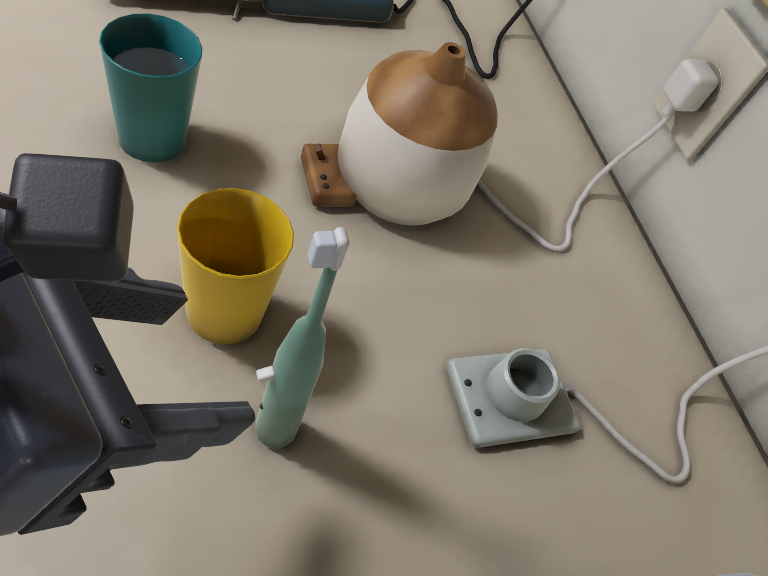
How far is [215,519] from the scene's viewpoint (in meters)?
0.43

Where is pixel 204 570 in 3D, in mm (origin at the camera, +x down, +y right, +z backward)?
(166, -105, -417)

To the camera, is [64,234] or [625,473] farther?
[625,473]

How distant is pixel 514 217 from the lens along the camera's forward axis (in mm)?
648

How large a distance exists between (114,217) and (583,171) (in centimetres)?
62.5

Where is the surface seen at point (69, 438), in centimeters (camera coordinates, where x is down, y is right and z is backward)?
(4.2, -8.9, -20.1)

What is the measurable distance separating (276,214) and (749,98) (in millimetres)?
391

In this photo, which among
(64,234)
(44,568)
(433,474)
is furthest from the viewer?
(433,474)

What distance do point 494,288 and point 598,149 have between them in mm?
264

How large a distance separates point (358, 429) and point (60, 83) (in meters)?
0.39

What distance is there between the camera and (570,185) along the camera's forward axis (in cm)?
70.2

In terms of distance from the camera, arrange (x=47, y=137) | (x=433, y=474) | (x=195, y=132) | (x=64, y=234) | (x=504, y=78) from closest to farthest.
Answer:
1. (x=64, y=234)
2. (x=433, y=474)
3. (x=47, y=137)
4. (x=195, y=132)
5. (x=504, y=78)

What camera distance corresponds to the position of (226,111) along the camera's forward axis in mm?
636

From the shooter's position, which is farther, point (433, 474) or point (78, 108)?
point (78, 108)

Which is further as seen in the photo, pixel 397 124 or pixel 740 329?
pixel 740 329

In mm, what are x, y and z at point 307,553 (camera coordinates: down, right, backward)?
(163, -47, -438)

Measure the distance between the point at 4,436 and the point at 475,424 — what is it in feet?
1.19

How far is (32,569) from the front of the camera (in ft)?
1.29

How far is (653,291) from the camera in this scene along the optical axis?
0.65 metres

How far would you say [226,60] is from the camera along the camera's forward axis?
674 millimetres

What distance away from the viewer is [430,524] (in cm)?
46.9

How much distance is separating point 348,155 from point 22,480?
427 mm

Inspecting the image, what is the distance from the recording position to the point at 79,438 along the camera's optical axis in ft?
0.67
